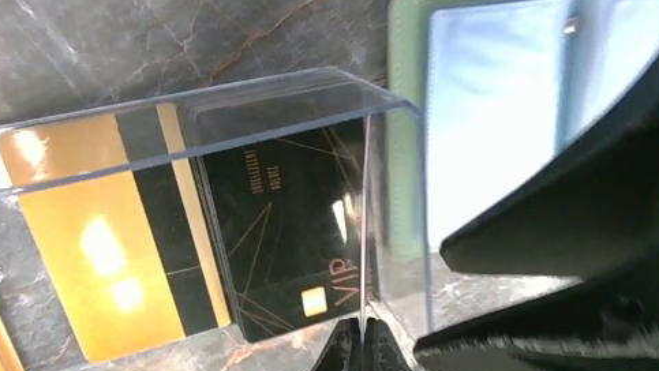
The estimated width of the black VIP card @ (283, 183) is 0.053 metres.
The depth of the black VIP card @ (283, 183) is 0.196 metres.
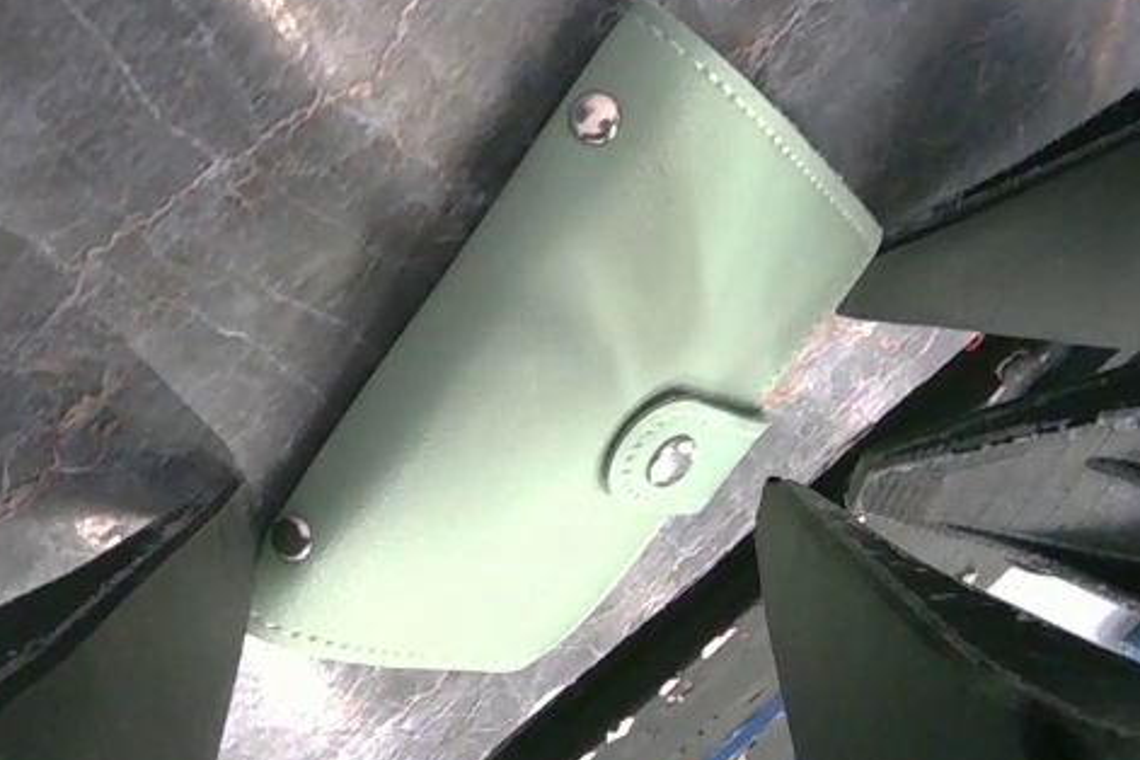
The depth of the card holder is 0.157 metres.
